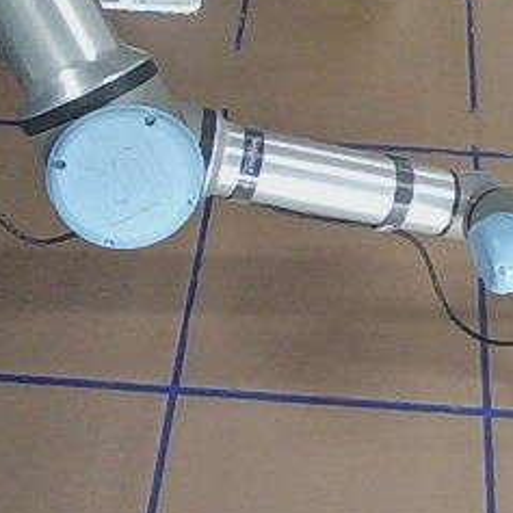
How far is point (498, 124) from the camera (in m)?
1.274
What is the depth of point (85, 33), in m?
0.606
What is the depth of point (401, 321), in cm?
108.0
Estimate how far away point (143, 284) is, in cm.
111.5
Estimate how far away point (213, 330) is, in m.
1.072
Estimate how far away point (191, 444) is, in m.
0.984
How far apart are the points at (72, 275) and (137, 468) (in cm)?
28.9
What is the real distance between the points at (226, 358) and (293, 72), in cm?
50.8
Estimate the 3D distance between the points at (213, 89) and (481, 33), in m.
0.474
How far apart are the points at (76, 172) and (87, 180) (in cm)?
1.0
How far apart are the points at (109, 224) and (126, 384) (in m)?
0.487
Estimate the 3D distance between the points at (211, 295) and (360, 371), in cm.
23.0
